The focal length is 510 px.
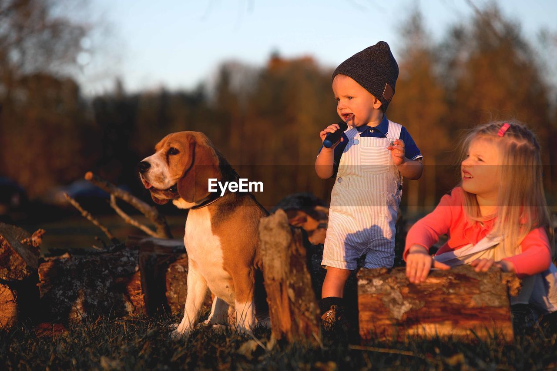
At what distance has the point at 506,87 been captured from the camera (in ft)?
99.6

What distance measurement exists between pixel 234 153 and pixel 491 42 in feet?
57.4

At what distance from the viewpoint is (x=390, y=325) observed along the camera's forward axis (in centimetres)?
308

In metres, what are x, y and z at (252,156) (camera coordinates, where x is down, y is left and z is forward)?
(-1.75, 1.55, 30.50)

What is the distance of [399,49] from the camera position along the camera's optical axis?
30.5 metres

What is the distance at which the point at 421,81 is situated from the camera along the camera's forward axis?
29344 millimetres

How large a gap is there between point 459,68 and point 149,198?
32708 millimetres

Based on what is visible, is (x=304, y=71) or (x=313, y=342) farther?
(x=304, y=71)

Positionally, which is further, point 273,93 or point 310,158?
point 273,93

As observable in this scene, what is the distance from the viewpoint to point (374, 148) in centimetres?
403

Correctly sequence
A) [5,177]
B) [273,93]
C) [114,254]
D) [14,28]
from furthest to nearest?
[273,93], [5,177], [14,28], [114,254]

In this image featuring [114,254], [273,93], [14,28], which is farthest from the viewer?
[273,93]

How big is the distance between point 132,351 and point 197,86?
3685 centimetres

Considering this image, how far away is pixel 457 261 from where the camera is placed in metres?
3.58

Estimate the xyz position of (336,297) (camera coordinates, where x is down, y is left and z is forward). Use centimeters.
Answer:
(85, -44, 387)

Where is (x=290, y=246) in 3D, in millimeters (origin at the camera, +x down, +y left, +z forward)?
(350, -71, 2922)

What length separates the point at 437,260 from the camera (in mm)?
3691

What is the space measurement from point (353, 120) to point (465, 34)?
1346 inches

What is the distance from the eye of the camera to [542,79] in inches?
1223

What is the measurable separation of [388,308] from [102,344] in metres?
1.89

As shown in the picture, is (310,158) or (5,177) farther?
(310,158)

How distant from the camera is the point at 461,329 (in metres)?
3.03

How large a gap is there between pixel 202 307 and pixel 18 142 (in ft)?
86.5
